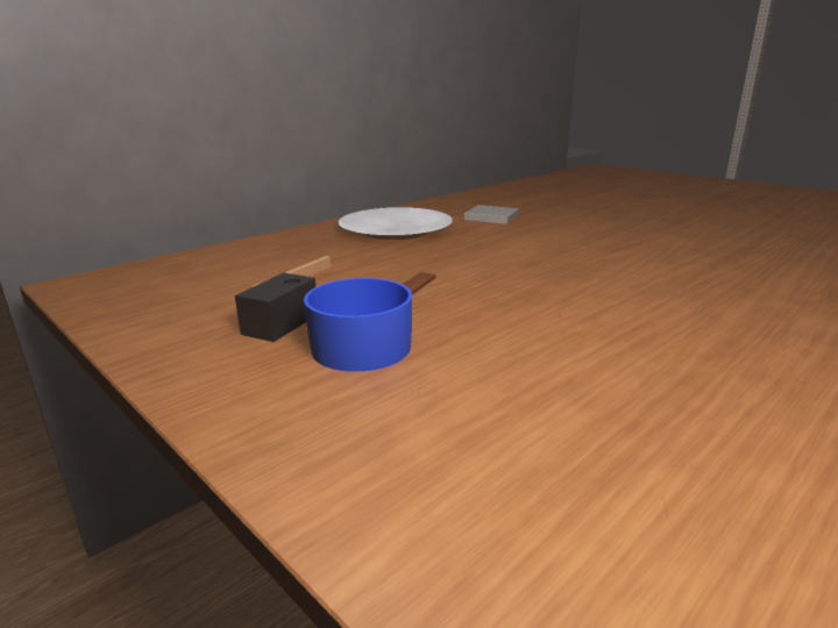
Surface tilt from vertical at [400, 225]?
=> approximately 89°
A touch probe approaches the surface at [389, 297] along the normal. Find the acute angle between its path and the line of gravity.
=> approximately 89°
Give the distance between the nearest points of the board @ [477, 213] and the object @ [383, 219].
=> approximately 5.4 cm
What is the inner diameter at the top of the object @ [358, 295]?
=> approximately 11.1 cm
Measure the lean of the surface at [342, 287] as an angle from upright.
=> approximately 2°
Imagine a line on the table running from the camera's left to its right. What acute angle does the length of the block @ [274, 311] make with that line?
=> approximately 65°
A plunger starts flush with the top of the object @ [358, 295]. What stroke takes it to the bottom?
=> approximately 6.0 cm
